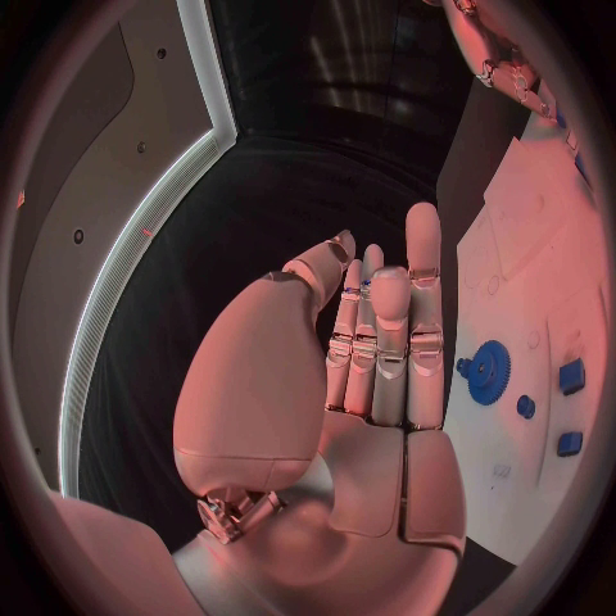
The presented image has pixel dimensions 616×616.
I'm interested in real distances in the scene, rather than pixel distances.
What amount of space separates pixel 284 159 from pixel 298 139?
23.8 centimetres

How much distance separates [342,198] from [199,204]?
895 millimetres

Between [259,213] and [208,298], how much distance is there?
15.95 inches

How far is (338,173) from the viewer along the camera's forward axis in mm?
815

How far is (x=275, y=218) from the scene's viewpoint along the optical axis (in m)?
0.762

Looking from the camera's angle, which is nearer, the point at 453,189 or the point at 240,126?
the point at 453,189

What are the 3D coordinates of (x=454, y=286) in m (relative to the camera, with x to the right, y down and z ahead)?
(0.291, -0.035, 0.278)

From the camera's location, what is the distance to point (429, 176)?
2.485 ft

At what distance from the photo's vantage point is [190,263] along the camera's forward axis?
2.497 feet

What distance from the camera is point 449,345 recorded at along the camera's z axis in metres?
0.246

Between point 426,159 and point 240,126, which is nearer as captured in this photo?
point 426,159

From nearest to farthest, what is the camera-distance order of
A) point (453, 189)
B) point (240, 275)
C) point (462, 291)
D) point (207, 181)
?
point (462, 291) < point (453, 189) < point (240, 275) < point (207, 181)

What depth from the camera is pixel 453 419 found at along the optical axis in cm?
17.6

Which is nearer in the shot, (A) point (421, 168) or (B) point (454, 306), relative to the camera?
(B) point (454, 306)

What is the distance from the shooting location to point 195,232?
833 mm

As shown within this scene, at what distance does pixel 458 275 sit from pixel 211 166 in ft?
5.382

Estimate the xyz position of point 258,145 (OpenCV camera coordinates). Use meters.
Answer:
(-0.386, -0.972, 1.050)

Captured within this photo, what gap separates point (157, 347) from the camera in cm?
64.0

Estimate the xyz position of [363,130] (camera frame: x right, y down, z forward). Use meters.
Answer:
(0.311, -0.830, 0.783)

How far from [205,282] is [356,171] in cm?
88.4

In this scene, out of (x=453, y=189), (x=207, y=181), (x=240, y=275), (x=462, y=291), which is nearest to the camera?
(x=462, y=291)

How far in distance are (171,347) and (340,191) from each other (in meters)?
0.989

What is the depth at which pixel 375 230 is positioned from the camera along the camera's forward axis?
676 millimetres
